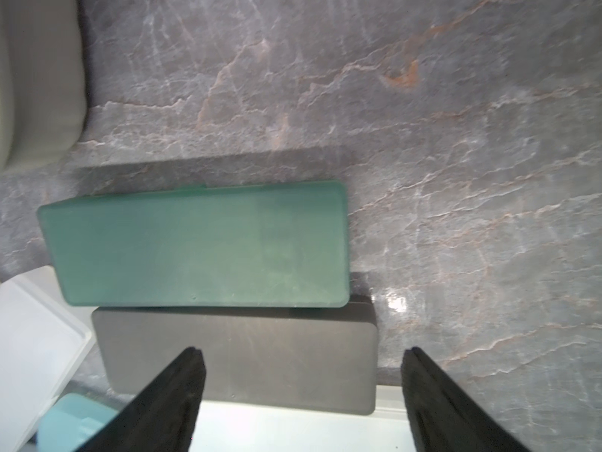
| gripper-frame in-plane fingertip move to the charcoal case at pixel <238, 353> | left 0.04 meters, down 0.06 meters |
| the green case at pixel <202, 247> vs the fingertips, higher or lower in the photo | higher |
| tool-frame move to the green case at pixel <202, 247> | left 0.06 meters, up 0.01 meters, forward 0.06 meters |
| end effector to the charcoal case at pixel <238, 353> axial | 0.05 meters |
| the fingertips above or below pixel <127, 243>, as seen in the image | below |
